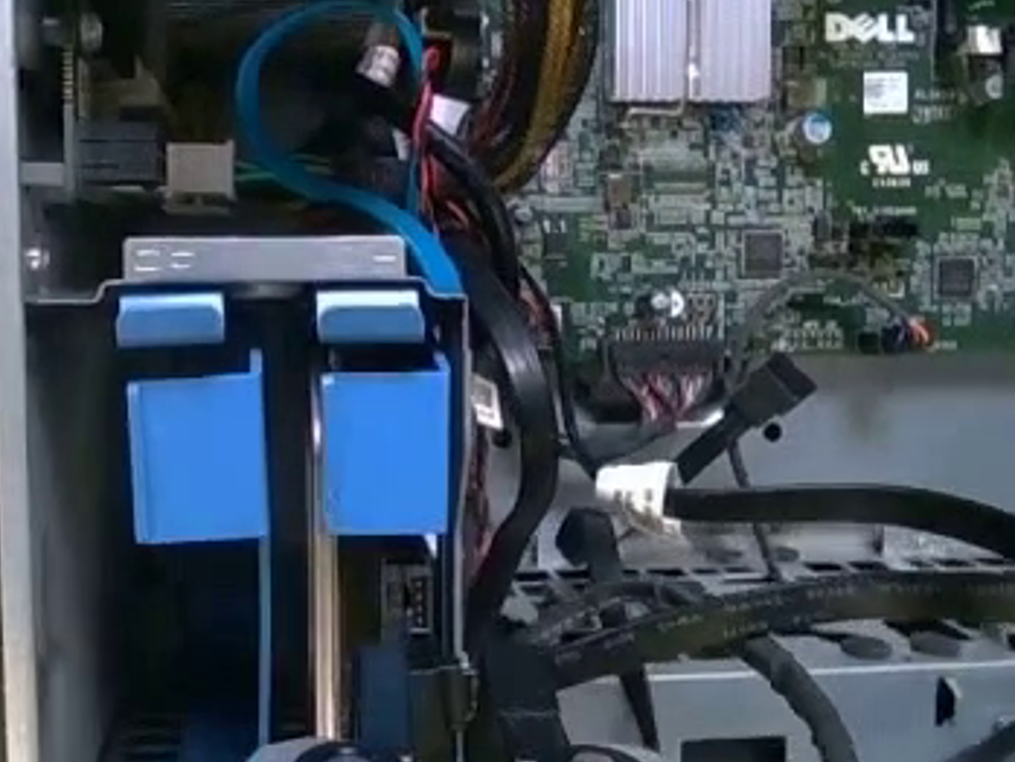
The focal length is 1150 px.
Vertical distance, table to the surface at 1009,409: 0 centimetres
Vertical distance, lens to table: 33 centimetres
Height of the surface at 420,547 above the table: 15 centimetres
